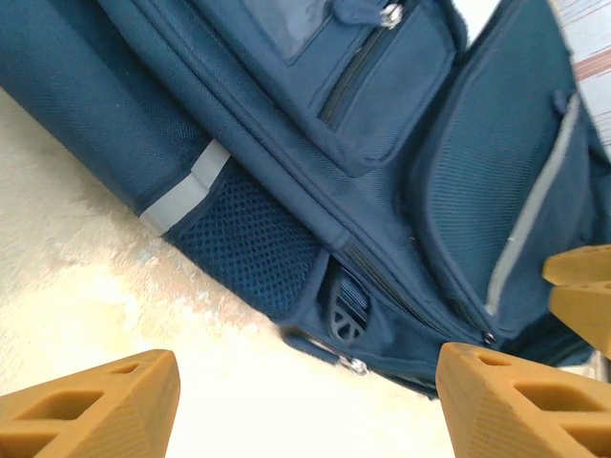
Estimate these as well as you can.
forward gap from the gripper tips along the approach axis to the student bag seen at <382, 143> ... 10.5 cm
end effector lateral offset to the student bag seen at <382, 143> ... 3.6 cm to the right
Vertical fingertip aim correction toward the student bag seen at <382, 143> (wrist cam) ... up
